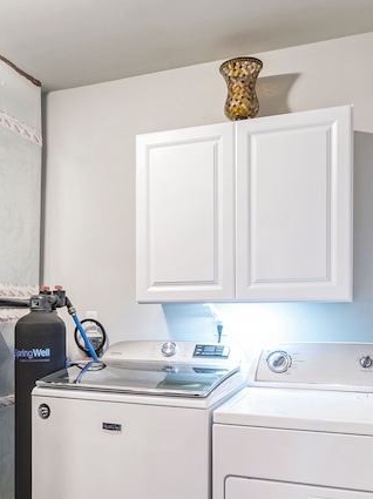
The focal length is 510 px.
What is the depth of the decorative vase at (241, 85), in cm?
232.2
